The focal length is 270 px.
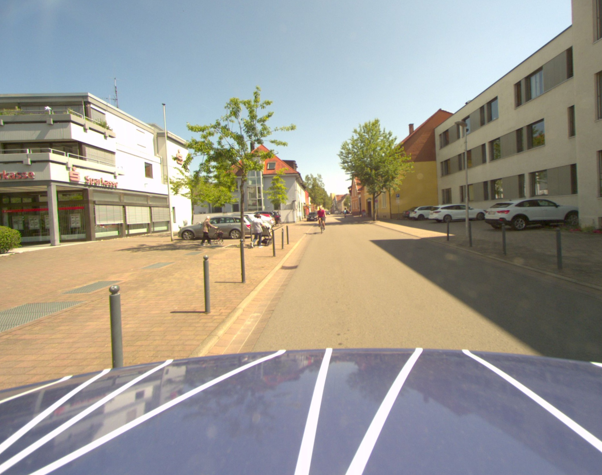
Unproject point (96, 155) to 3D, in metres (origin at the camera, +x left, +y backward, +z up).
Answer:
(13.33, -18.89, 5.52)

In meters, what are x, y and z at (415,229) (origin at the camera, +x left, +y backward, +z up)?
(-8.17, -17.88, 0.56)

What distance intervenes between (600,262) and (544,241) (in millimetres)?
3971

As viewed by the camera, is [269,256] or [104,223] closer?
[269,256]

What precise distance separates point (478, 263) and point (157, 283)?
8718 millimetres

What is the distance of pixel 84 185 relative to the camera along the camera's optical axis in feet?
56.4

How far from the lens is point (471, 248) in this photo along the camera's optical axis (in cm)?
876

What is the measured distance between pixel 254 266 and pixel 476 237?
10202 mm

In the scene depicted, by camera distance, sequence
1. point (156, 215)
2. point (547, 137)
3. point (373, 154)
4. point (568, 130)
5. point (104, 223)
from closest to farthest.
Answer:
point (568, 130) → point (547, 137) → point (104, 223) → point (156, 215) → point (373, 154)

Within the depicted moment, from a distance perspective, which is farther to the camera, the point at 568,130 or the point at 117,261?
the point at 568,130

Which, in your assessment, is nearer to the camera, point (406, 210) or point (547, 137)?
point (547, 137)

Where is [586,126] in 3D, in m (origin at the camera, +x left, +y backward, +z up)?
(-12.41, -9.85, 4.77)

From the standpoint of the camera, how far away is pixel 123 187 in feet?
67.2

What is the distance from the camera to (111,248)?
48.3 feet

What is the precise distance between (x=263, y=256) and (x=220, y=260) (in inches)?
62.0

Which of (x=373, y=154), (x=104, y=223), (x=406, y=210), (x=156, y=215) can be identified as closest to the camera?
(x=104, y=223)

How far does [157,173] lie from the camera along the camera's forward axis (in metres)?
25.7

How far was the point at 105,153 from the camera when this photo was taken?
1964 centimetres

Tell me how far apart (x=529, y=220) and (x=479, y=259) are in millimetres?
7289

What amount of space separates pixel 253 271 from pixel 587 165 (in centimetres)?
1459

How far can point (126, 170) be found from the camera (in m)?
21.6

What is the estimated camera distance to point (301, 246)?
1340 cm

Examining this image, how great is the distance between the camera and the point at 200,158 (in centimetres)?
1277
